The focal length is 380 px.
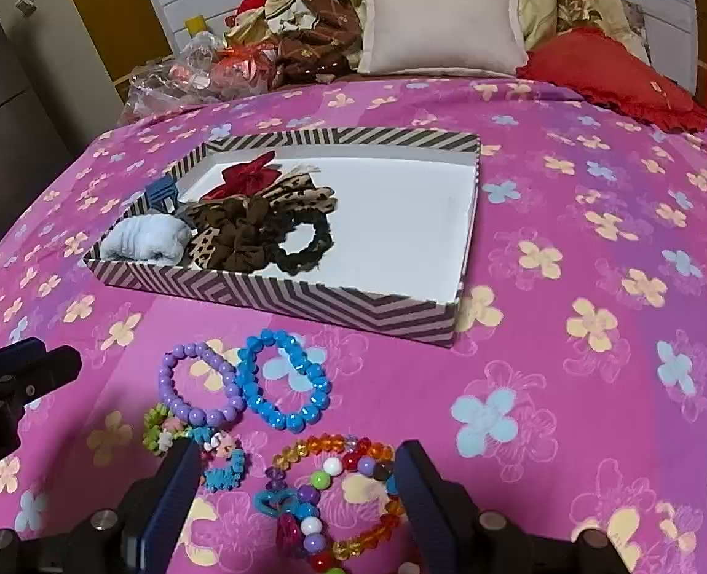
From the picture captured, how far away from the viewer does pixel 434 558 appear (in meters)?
0.07

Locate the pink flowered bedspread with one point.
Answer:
(619, 420)

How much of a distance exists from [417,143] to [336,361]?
24.9 cm

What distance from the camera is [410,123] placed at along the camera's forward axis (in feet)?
1.50

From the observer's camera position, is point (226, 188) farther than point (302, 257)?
Yes

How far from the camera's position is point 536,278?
243 millimetres

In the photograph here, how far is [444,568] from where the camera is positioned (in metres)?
0.07

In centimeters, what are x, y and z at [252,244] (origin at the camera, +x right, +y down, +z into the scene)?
(-7.8, -3.4, 28.5)

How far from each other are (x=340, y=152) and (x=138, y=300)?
10.13 inches

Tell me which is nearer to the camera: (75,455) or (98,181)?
(75,455)

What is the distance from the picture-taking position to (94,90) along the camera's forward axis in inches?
47.36

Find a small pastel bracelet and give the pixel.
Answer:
(155, 429)

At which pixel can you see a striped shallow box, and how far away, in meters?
[312, 306], 0.226 meters

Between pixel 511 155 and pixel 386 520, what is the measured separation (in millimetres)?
374

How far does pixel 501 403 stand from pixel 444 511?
122 mm

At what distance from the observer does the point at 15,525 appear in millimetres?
144

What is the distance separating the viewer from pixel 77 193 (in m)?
0.57

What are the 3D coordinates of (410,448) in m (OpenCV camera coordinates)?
(0.019, 0.048, 0.105)

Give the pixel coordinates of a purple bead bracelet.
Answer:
[170, 380]

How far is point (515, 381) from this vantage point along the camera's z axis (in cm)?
19.1

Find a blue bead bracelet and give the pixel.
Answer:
(253, 389)

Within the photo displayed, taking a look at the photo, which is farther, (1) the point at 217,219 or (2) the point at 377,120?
(2) the point at 377,120
